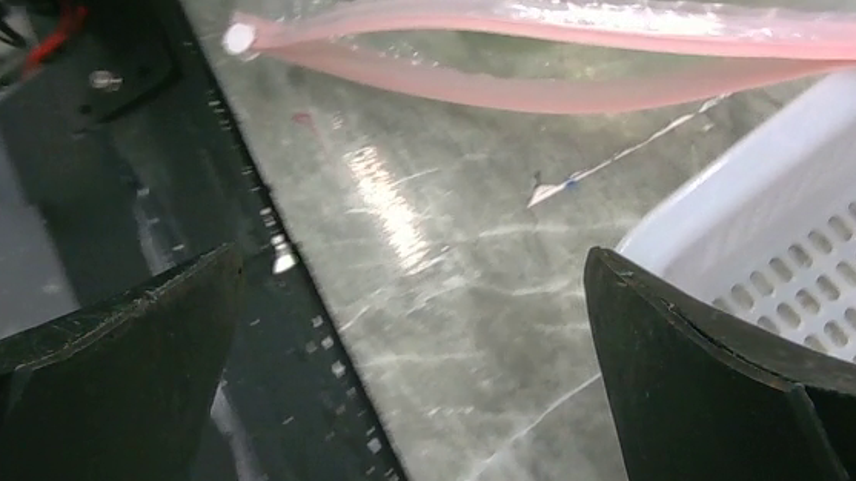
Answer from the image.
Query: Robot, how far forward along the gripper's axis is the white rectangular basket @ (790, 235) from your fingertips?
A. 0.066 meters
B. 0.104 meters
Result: A
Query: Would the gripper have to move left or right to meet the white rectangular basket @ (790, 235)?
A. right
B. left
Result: A
